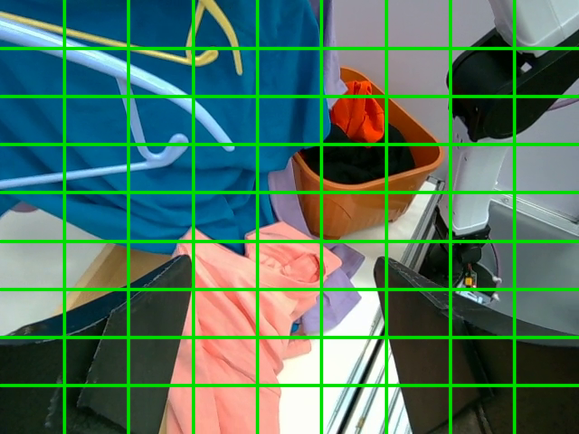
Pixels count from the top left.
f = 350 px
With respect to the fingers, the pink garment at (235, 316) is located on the left.
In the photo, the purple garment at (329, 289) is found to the right of the gripper.
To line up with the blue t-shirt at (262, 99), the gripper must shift left.
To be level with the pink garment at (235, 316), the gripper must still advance eleven centimetres.
